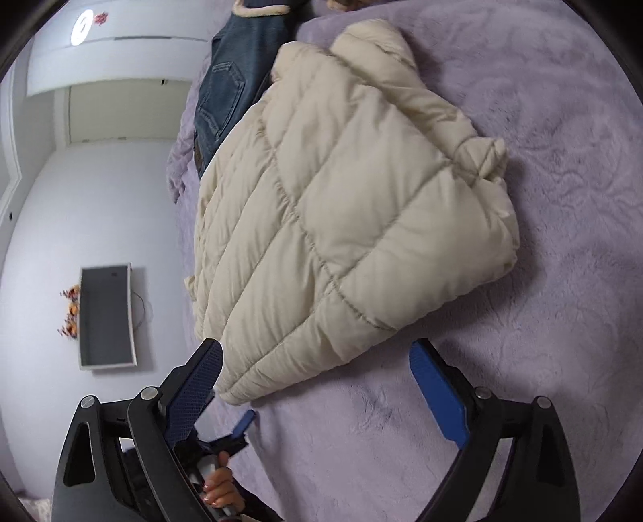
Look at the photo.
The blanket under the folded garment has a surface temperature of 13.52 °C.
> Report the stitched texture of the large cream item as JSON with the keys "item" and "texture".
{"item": "large cream item", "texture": "quilted and puffy"}
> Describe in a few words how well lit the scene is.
Evenly lit indoors, with soft shadows
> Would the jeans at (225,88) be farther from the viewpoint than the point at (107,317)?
No.
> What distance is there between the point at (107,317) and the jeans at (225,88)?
Around 1.592 meters.
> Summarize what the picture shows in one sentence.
A black gripper with blue pads is held over a folded cream puffer garment on a soft lilac cover, with a denim item beside it and a screen on a white wall in the background.
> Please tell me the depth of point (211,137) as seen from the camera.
Somewhere near 0.378 meters.
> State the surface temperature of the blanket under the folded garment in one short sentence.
The blanket's surface temperature is 13.52 °C.
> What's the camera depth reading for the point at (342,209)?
0.099 meters or so.
